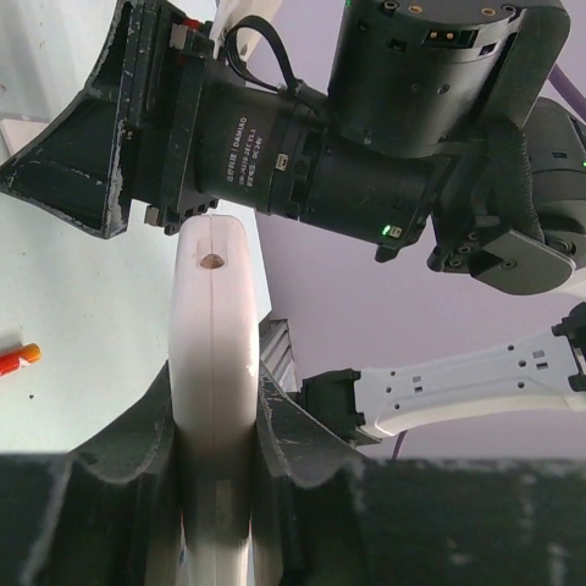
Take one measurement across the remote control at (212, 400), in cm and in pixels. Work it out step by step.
Real span ≈ 1.7 cm
Endpoints: (171, 400), (256, 400)
Apparent span = 256 - 171 = 85 px
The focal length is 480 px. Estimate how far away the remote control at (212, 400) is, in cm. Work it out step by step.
Depth = focal length · real span / apparent span = 480 · 1.7 / 85 = 9.6 cm
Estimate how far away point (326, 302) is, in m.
0.83
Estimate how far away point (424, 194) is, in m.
0.20
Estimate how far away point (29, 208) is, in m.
0.26
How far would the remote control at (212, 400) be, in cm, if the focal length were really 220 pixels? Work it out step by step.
Depth = focal length · real span / apparent span = 220 · 1.7 / 85 = 4.4 cm
